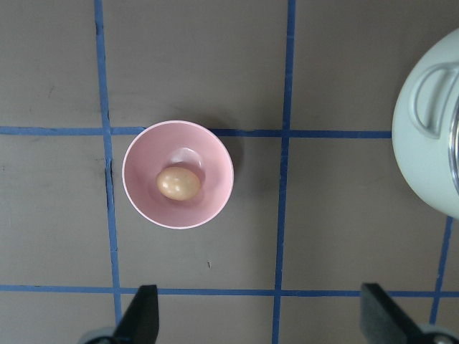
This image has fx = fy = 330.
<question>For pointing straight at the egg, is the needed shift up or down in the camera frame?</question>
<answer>Up.</answer>
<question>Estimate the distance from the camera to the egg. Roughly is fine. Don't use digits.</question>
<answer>Forty-two centimetres.</answer>
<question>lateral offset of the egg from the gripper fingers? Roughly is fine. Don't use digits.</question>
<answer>Left eight centimetres.</answer>
